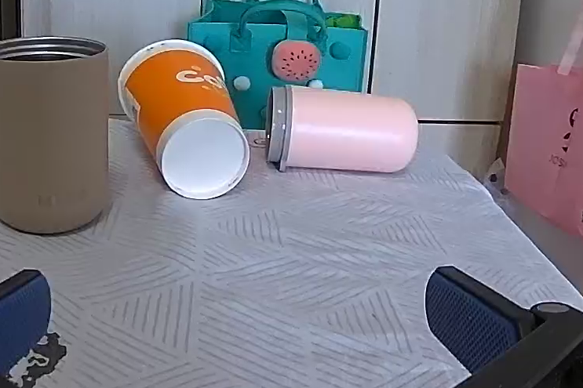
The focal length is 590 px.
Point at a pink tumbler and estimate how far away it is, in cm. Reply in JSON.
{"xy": [340, 129], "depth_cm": 42.8}
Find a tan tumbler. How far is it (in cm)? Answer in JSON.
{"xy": [45, 132], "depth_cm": 29.9}
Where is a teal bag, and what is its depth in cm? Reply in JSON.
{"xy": [277, 57], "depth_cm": 92.7}
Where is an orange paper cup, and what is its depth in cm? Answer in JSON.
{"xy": [187, 116], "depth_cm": 37.2}
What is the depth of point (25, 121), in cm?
29.6
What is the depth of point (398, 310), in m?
0.274
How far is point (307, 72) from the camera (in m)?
0.941
